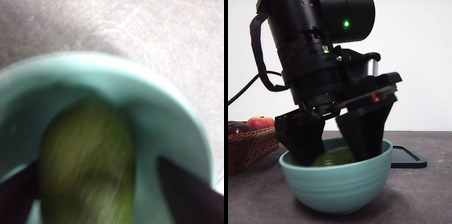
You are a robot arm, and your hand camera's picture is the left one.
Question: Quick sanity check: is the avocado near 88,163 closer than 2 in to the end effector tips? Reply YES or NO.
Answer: YES

